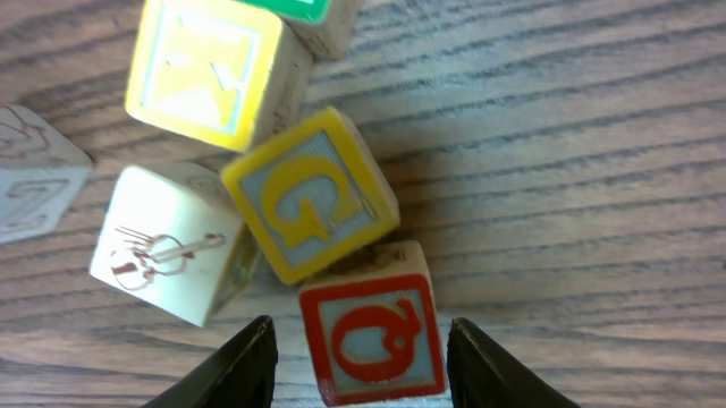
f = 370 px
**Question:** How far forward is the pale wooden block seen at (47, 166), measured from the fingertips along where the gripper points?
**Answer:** 0.9 inches

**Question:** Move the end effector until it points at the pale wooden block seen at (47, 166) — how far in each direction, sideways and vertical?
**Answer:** Left: 3.4 inches; up: 1.5 inches

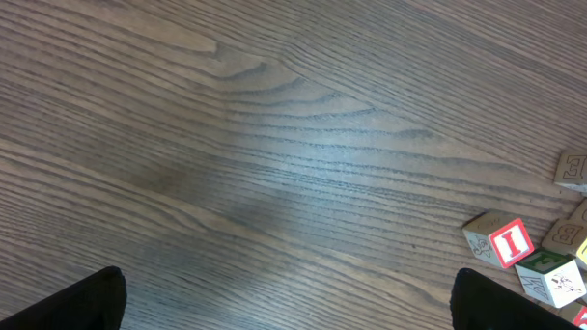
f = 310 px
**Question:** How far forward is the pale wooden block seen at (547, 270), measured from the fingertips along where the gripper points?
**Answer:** 4.6 inches

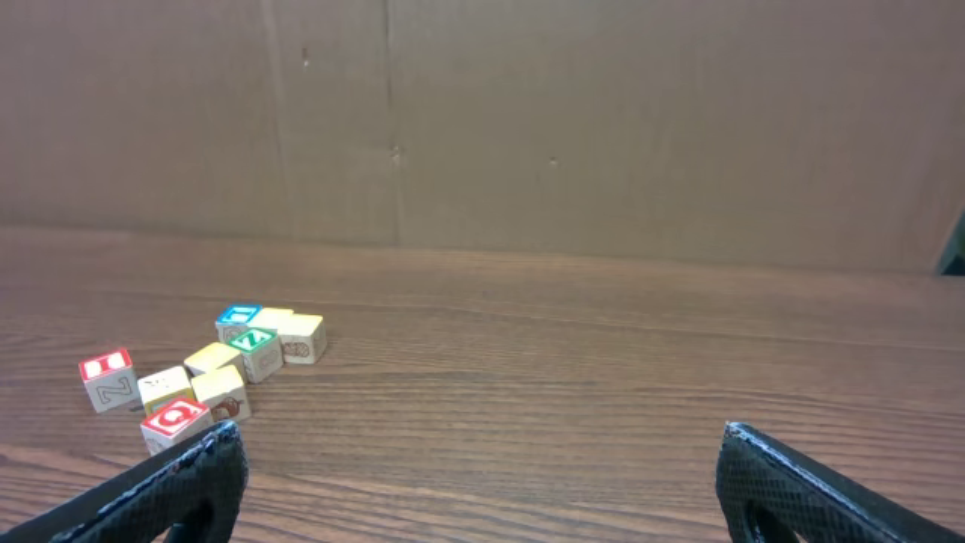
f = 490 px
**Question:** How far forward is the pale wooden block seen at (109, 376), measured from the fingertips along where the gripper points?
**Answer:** 8.6 inches

